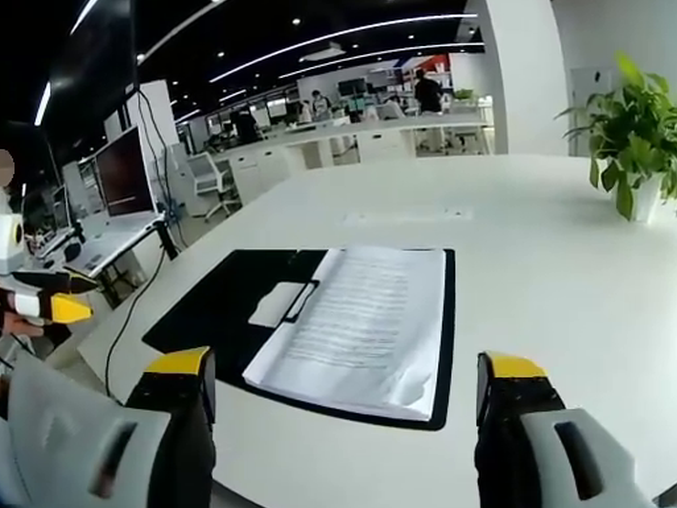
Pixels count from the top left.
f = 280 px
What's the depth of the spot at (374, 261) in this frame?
0.455 m

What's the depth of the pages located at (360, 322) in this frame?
0.345 m

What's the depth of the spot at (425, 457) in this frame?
0.187 m

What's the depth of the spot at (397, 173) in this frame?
0.937 m

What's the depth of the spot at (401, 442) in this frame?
0.207 m

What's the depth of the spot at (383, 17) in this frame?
3.589 m

